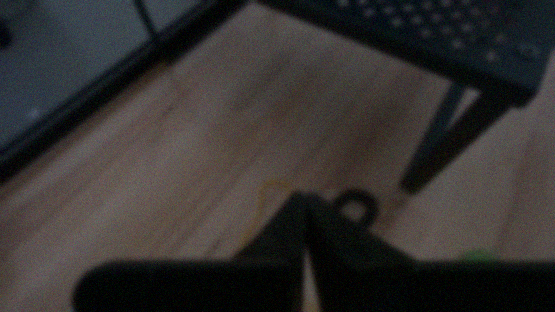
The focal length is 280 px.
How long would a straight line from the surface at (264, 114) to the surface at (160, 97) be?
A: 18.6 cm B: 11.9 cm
B
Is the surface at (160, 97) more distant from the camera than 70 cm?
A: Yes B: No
B
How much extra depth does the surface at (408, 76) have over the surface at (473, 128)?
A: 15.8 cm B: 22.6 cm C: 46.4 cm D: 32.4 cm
A
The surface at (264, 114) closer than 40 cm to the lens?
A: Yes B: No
A
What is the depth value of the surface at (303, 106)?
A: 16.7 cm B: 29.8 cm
B
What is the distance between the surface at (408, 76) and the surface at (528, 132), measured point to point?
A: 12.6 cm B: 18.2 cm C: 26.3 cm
A
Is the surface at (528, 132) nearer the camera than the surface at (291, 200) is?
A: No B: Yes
A
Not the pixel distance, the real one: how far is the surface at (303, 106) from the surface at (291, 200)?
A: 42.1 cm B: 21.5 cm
B
